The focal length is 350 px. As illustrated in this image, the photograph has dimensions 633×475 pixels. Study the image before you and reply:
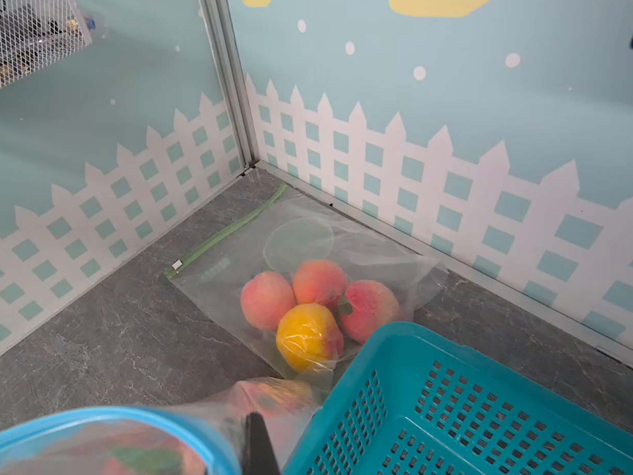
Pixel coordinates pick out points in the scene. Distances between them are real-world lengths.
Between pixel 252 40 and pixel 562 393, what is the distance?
0.592 metres

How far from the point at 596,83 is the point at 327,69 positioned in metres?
0.288

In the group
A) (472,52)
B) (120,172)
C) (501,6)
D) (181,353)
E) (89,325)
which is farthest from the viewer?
(120,172)

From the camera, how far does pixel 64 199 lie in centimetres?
49.2

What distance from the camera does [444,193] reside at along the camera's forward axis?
0.505 m

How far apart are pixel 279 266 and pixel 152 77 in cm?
35.5

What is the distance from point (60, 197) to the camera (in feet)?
1.591

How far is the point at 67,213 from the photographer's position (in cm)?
50.4

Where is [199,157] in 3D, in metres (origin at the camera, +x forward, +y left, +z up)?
(0.664, 0.237, 0.151)

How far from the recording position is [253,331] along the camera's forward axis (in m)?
0.457

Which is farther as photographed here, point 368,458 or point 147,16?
point 147,16

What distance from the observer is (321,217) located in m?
0.569

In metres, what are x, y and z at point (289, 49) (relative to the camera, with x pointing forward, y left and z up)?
(0.532, 0.045, 0.263)

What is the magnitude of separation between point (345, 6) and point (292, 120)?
201 millimetres

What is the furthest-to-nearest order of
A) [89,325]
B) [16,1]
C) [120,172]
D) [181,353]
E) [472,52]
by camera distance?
[120,172] > [89,325] > [181,353] > [472,52] > [16,1]

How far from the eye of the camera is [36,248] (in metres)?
0.484

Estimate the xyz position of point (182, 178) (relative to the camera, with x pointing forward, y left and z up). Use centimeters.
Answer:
(65.4, 26.9, 11.2)

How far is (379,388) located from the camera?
342 mm

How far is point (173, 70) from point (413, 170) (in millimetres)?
411

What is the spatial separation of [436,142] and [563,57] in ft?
0.449

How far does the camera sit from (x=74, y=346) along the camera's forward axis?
0.449m

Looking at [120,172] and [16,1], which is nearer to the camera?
[16,1]

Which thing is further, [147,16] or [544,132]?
[147,16]
